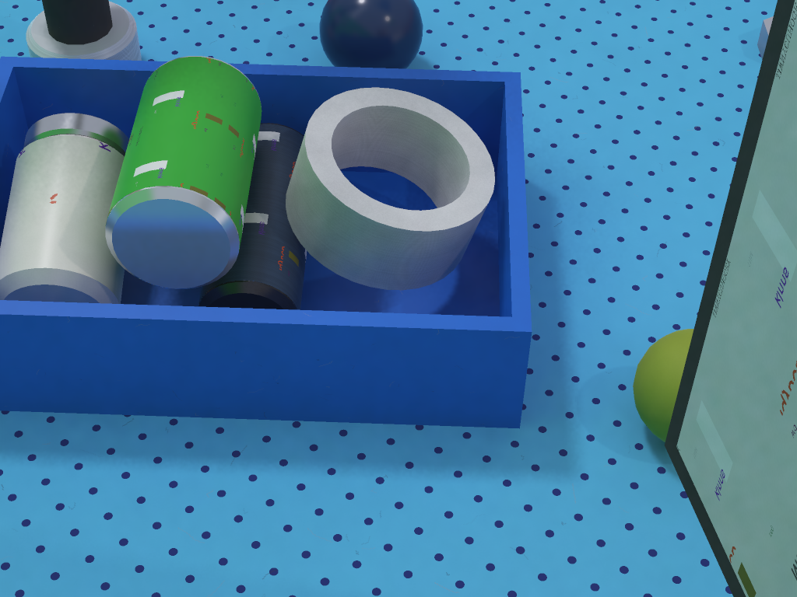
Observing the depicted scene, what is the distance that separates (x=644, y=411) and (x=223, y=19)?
0.44 metres

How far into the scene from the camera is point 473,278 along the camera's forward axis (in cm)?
77.8

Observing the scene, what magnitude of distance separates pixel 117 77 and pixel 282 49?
6.45 inches

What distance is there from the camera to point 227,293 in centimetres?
70.2

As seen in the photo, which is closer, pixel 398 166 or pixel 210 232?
pixel 210 232

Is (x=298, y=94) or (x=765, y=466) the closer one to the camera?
(x=765, y=466)

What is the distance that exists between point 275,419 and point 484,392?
0.11 metres

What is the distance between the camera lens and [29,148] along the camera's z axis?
2.431 feet

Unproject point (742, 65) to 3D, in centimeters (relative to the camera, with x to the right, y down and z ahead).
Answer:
(23.0, -15.6, 92.0)

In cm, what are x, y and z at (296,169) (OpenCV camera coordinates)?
(-5.4, -6.8, 72.8)

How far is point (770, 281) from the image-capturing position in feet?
1.32

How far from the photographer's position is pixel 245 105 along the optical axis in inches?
28.82

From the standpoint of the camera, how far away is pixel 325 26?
2.851 feet

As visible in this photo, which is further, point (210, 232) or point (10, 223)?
point (10, 223)

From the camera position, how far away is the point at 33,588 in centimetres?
64.2

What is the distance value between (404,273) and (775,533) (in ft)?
1.07

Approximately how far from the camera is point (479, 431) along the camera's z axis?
708 millimetres
